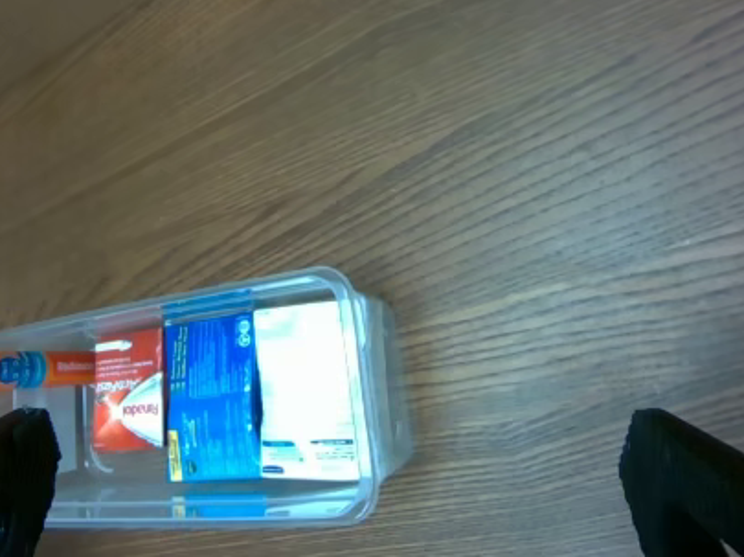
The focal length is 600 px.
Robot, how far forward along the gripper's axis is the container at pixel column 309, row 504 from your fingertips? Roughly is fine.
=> about 18 cm
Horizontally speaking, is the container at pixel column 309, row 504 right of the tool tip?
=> no
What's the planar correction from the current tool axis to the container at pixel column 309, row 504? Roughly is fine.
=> left 1 cm; down 22 cm
